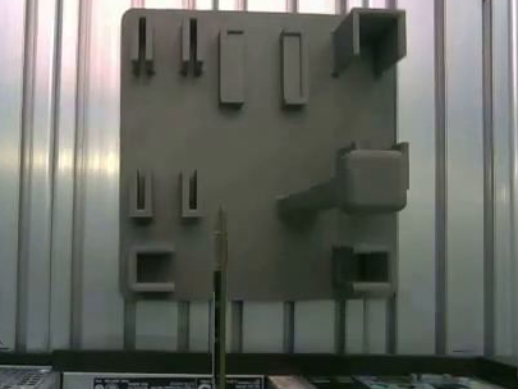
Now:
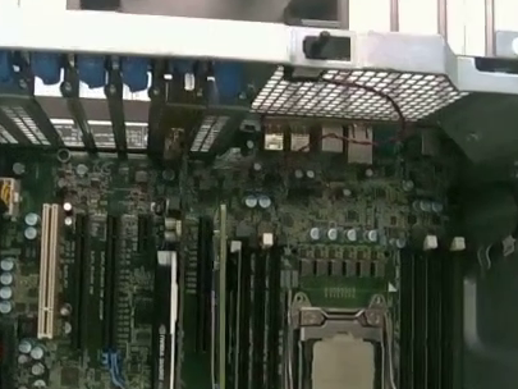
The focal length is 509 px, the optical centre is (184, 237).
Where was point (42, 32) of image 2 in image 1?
out of view
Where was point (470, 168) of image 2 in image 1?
out of view
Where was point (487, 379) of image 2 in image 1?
out of view
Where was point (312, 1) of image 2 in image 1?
[363, 256]
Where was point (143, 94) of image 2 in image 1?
out of view
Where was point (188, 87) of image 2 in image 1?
out of view
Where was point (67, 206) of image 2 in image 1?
out of view
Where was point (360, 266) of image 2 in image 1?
out of view
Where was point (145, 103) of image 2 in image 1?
out of view
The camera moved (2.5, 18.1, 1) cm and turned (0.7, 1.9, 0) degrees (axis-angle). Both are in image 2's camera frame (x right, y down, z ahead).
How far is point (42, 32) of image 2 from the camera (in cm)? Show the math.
In image 1: out of view, so can't triangulate
Estimated depth ≈ 19.1 cm
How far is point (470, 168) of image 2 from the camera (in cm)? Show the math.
In image 1: out of view, so can't triangulate
Estimated depth ≈ 35.1 cm
